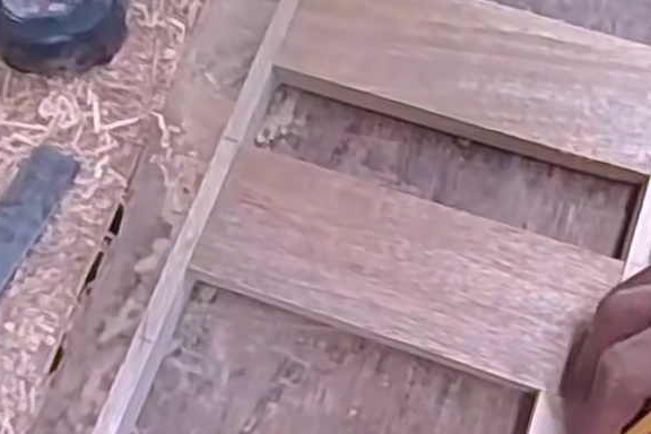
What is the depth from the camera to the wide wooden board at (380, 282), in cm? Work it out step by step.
Opposite edges: (214, 208), (576, 326)
Physical size across the view ≈ 19.3 cm
Size in pixels = √((576 − 214)² + (326 − 208)²) = 381 px
Focal length ≈ 860 px
Depth = focal length × physical size ÷ size in pixels = 860 × 19.3 ÷ 381 = 43.6 cm
